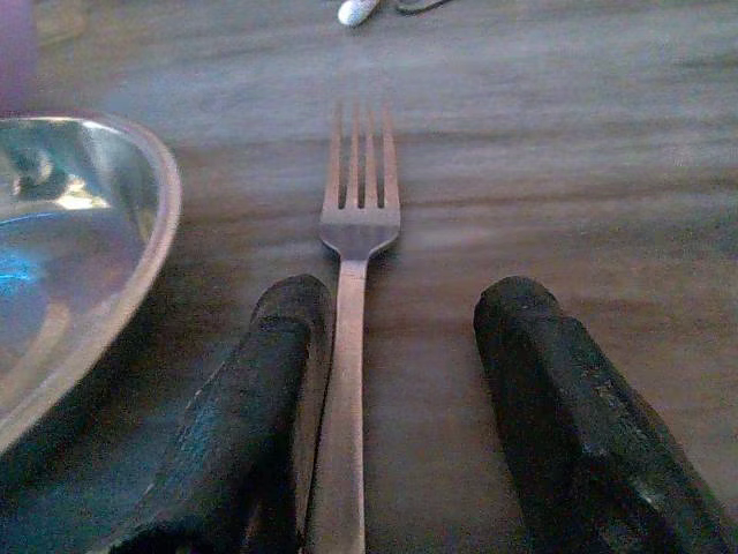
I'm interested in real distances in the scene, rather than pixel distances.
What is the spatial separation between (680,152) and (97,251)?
0.169m

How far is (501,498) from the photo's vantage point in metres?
0.077

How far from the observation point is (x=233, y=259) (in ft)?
0.413

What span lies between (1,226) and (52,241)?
1.9 centimetres

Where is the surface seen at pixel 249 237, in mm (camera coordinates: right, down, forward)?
(-33, -10, 132)

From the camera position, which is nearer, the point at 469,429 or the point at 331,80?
the point at 469,429

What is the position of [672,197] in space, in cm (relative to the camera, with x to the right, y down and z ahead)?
(8.1, -2.0, 12.3)

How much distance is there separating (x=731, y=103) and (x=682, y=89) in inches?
0.60

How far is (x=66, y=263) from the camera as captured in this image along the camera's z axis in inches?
5.06

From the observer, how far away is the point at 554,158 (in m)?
0.140

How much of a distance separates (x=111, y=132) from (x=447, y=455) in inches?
4.72

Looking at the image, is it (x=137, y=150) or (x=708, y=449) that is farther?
(x=137, y=150)

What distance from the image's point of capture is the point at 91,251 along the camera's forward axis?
0.130 m

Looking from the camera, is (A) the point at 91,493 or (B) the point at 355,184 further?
(B) the point at 355,184

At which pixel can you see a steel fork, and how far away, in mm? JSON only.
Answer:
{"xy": [352, 345], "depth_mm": 97}

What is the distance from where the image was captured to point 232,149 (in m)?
0.167

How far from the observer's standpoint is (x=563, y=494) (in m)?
0.062

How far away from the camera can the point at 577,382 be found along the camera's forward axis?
66mm
